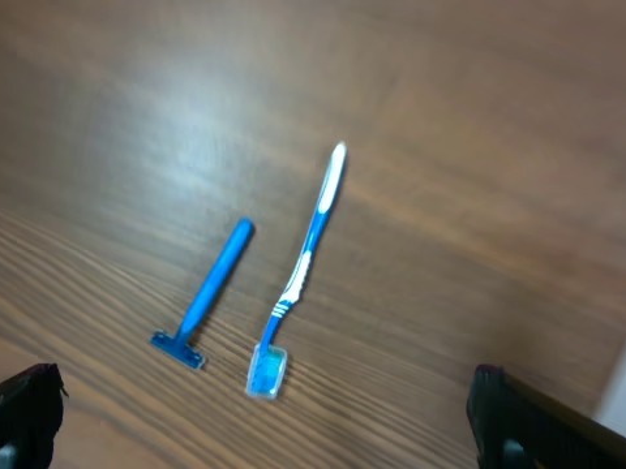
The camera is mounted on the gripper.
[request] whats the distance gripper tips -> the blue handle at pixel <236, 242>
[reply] 21.0cm
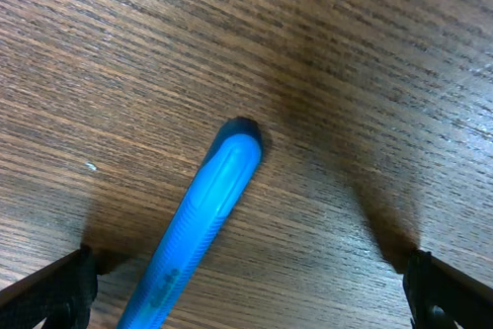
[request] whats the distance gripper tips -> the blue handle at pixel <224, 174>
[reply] 4.1cm
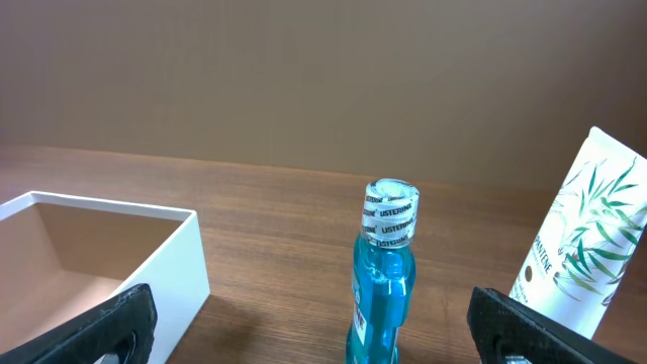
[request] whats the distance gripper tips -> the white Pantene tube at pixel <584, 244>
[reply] 13.9cm
